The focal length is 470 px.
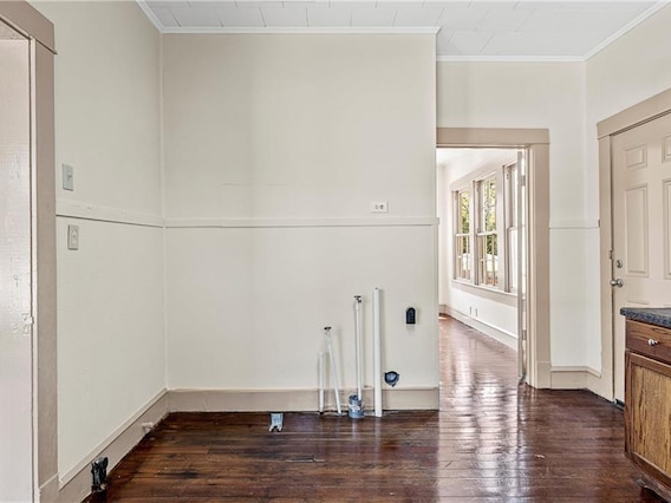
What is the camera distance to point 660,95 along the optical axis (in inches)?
120

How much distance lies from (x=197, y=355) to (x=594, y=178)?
3.40 m

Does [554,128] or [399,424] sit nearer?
[399,424]

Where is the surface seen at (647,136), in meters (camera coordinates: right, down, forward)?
(2.12, -0.78, 3.22)

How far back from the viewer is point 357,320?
11.2 feet

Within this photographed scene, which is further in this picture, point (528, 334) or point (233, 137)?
point (528, 334)

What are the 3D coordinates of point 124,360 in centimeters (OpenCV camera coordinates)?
(-123, 64, 276)

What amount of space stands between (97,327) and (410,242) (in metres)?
2.09

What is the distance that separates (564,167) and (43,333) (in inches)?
151

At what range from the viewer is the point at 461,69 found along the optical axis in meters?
3.88

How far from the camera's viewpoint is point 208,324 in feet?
11.4

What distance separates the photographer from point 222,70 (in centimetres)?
344

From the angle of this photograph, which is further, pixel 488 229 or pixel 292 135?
pixel 488 229

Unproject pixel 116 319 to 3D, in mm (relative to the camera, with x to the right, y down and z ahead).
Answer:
(-1234, 382, 2661)

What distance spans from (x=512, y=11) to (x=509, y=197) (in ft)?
11.0

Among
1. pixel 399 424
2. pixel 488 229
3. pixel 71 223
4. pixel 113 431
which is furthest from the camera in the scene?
pixel 488 229

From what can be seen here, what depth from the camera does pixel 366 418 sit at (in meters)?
3.30

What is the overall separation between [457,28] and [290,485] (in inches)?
124

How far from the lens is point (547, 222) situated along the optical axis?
3932 mm

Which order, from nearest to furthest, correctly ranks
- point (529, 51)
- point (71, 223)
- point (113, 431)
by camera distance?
point (71, 223) < point (113, 431) < point (529, 51)

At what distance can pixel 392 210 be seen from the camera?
3.45m

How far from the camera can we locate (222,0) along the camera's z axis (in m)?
3.01

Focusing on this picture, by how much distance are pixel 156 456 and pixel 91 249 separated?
1.24m
